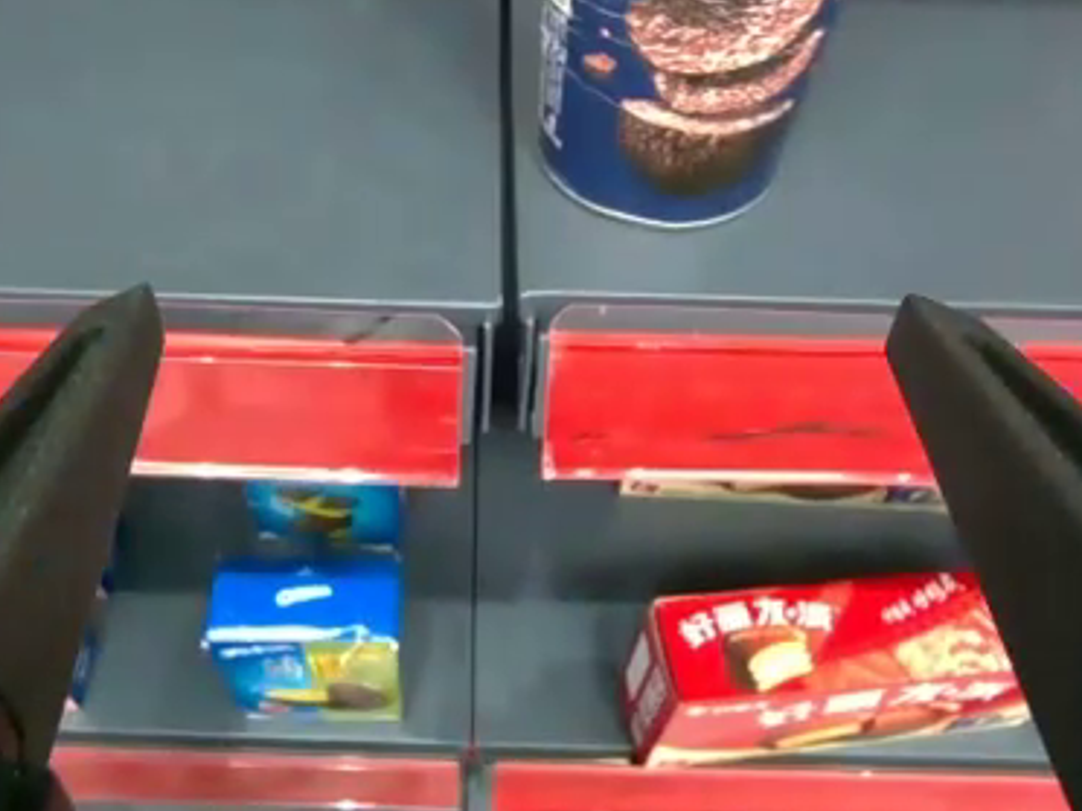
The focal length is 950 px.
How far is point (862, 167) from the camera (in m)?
0.28
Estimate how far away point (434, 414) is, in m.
0.25
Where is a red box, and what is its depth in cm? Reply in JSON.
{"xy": [775, 670], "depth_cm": 49.2}
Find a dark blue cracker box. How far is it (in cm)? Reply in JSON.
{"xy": [303, 626], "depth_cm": 47.6}
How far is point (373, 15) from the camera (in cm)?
31.2
